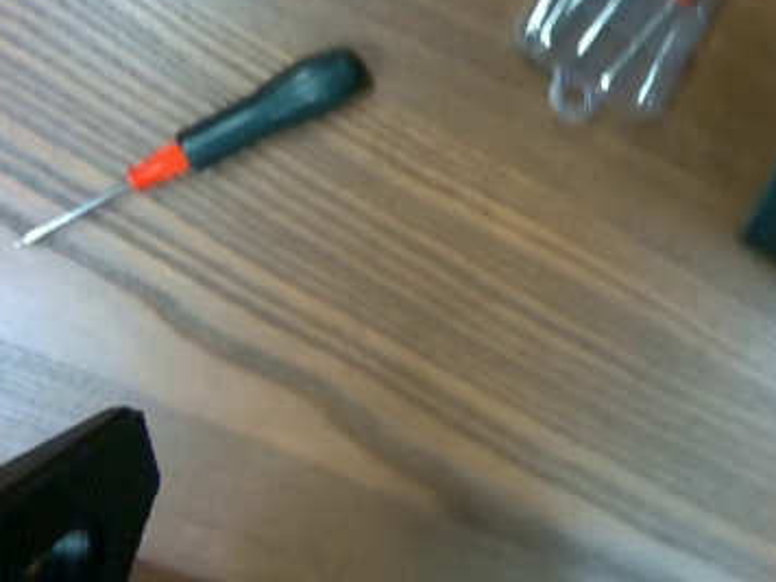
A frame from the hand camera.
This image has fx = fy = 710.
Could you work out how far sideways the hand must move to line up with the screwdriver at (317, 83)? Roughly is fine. left by 65 mm
